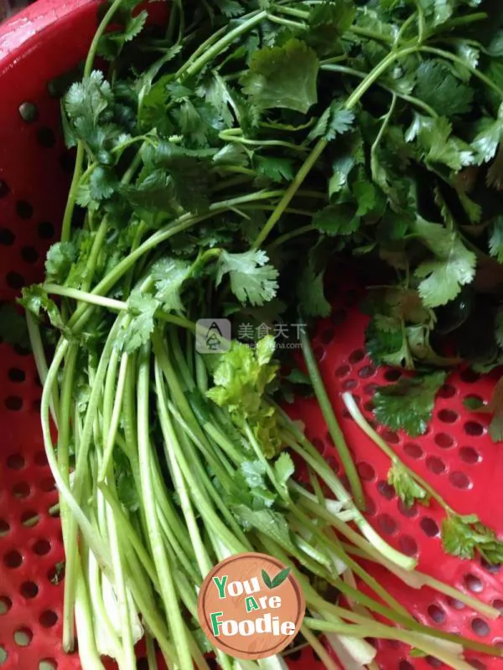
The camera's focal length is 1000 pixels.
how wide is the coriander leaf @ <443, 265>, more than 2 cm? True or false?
true
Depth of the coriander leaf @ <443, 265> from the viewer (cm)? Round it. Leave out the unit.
51
